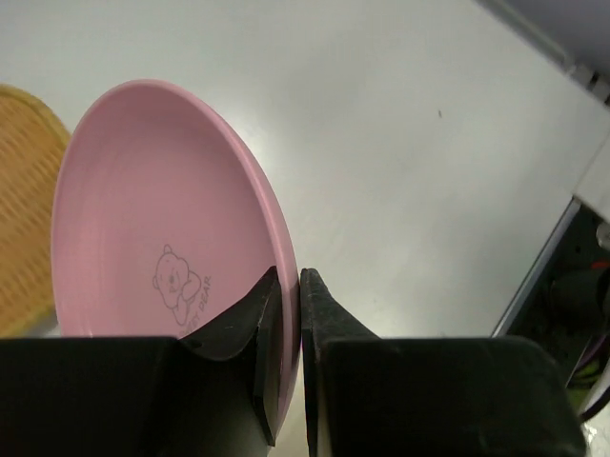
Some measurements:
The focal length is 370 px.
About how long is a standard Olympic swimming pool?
50 metres
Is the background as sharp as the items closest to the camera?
No, the background looks softer and blurrier than the nearby items.
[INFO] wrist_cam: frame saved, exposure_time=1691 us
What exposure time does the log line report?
1691 us
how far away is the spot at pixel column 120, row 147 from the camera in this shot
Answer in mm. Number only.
181
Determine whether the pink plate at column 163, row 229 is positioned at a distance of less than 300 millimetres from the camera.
Yes
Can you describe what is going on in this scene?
A black gripper is holding a pink dish by its edge, with a cartoon bear printed on the dish. Behind it is a pale, plain surface with a woven yellow-orange item at the left. At the right is a dark opening with some hard-to-identify objects inside.
